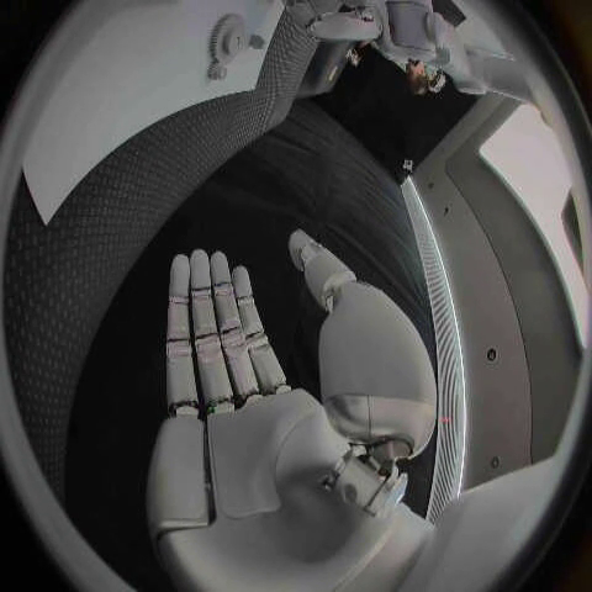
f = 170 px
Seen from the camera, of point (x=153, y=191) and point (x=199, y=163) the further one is point (x=199, y=163).
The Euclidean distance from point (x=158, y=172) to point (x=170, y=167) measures 25 mm.
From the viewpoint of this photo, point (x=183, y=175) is 212 mm away.
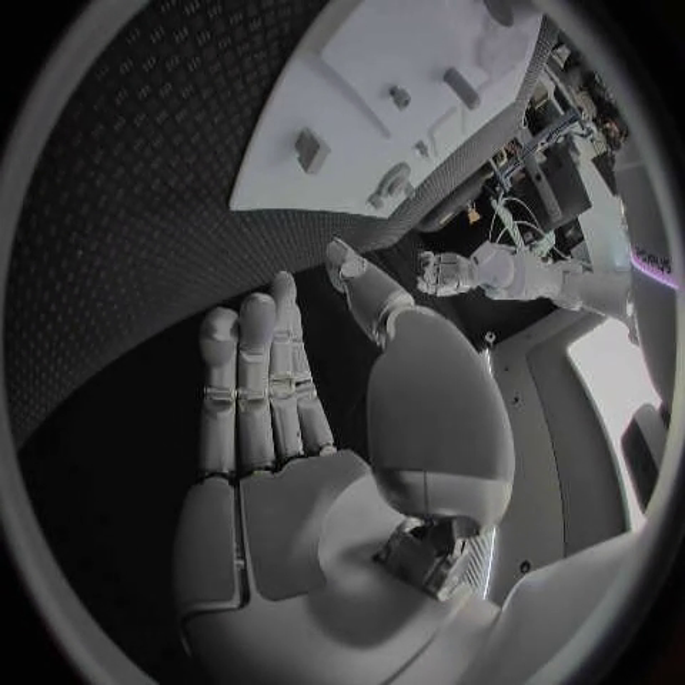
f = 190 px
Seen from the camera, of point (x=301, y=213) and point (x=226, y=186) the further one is point (x=301, y=213).
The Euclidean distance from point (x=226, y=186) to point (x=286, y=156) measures 50 mm.
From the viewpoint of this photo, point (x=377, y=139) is 160 mm away.
